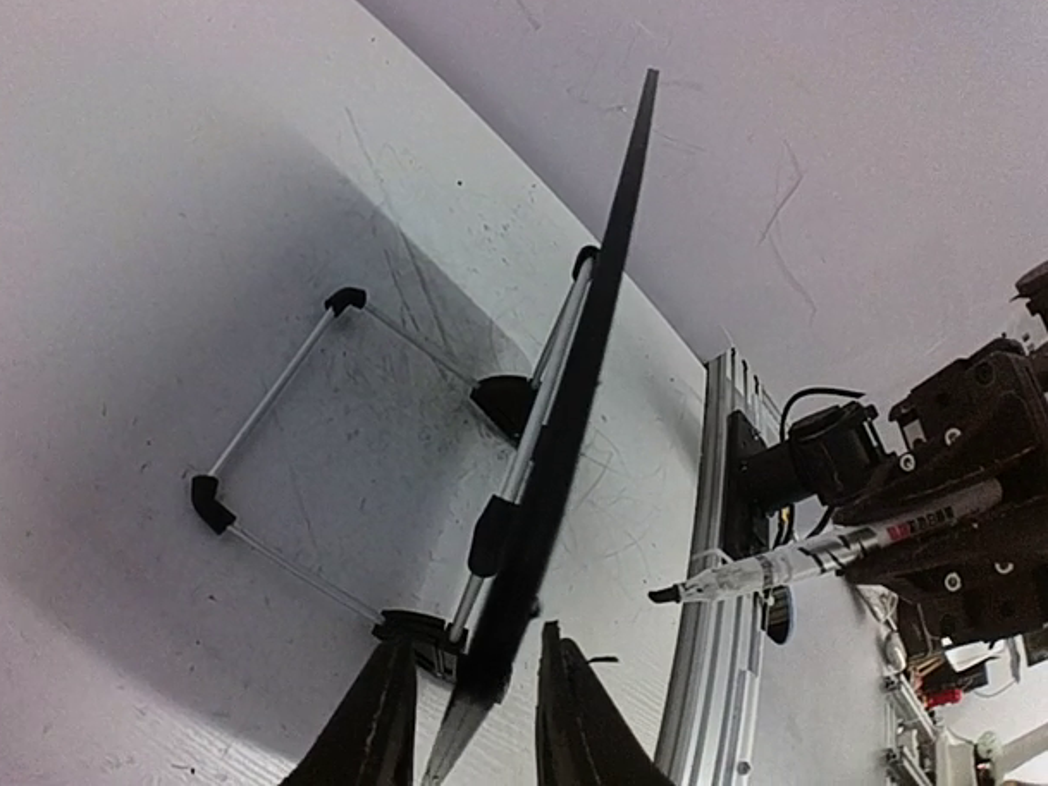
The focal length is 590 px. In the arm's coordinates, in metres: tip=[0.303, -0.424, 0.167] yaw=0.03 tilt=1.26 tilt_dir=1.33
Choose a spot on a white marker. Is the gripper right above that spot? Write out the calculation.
White marker: pixel (819, 554)
Where the gripper would land: (222, 701)
Error right in the picture ≈ 0.076 m
Error up in the picture ≈ 0.022 m
Picture right, in the arm's axes = (cos(yaw), sin(yaw)) = (cos(0.03), sin(0.03)) = (1.000, 0.030)
Picture up, in the arm's axes = (-sin(yaw), cos(yaw)) = (-0.030, 1.000)
Move = error right × picture right + error up × picture up = 0.076 × (1.000, 0.030) + 0.022 × (-0.030, 1.000) = (0.075, 0.024) m
Goal = tip + move = (0.303, -0.424) + (0.075, 0.024) = (0.378, -0.400) m
Distance to move = √(0.075² + 0.024²) = 0.079 m
Lined up (within 0.02 m)? 0.079 ≥ 0.02, so no
